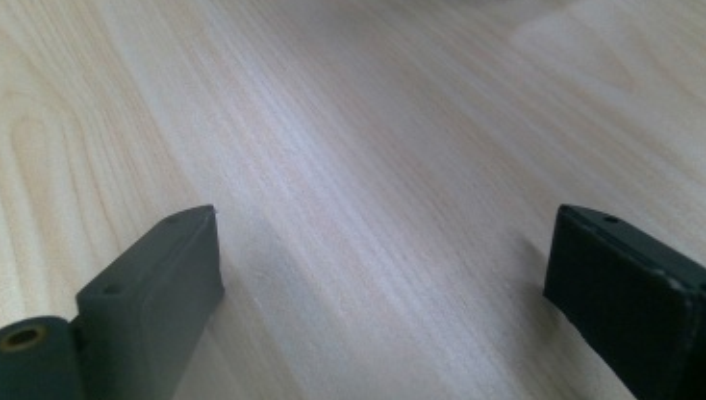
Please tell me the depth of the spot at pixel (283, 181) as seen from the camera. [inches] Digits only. 4.6
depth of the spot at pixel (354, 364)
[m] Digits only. 0.094
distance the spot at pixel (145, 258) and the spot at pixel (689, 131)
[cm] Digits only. 14.9
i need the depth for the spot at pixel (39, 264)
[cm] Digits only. 10.5
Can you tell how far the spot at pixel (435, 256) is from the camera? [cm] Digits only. 10.6
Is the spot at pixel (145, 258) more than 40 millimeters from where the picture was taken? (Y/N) Y
